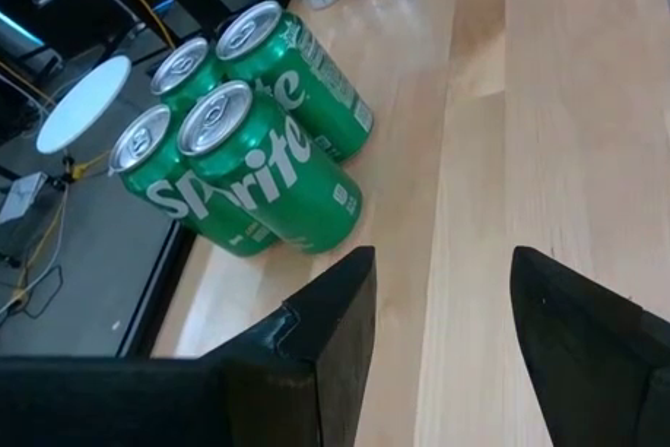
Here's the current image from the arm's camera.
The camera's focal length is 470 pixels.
one of the green cans width ... 5.9 centimetres
length (the green cans) ... 12.8 centimetres
the green cans distance from lens ... 26.3 centimetres
